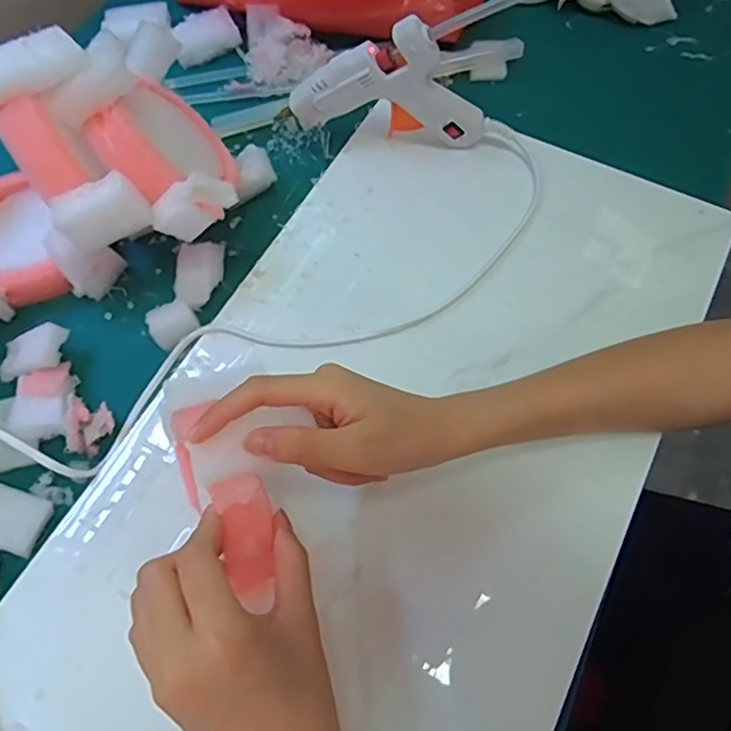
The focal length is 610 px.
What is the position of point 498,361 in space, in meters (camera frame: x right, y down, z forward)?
(0.089, -0.003, 0.404)

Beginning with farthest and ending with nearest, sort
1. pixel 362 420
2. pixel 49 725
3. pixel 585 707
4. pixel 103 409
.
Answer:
1. pixel 585 707
2. pixel 103 409
3. pixel 49 725
4. pixel 362 420

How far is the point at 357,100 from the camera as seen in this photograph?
432 mm

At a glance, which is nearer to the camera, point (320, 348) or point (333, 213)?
point (320, 348)

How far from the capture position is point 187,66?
1.788 feet

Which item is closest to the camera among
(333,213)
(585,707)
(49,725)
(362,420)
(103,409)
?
(362,420)

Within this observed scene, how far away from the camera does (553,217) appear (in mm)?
439

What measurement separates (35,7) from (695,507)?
0.839 metres

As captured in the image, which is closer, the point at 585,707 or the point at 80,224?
the point at 80,224

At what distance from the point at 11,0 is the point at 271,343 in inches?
20.04

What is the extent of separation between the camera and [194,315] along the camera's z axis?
42.8 cm

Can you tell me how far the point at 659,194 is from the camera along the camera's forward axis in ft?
1.436

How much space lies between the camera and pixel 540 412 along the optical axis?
0.322 m

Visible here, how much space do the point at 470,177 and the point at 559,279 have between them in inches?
4.29

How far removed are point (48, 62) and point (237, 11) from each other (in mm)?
237

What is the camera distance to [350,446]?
292 millimetres

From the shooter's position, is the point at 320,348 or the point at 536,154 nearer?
the point at 320,348

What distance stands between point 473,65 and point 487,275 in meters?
0.209

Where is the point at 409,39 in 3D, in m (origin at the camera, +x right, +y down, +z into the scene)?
(0.029, -0.214, 0.388)

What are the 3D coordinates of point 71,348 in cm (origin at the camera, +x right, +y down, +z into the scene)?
(-20.4, -1.3, 44.3)

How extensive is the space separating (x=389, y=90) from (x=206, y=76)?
0.628 ft

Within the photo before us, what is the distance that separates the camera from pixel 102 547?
1.236 ft

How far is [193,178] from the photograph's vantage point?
0.370 meters
